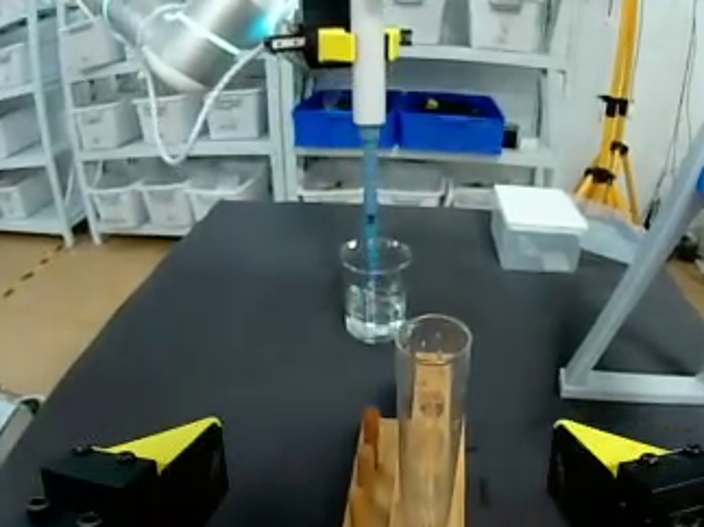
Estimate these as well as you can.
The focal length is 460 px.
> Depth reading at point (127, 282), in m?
1.99 metres
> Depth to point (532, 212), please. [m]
0.54 metres
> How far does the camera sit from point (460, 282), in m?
0.53 metres
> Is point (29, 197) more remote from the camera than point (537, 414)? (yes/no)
yes
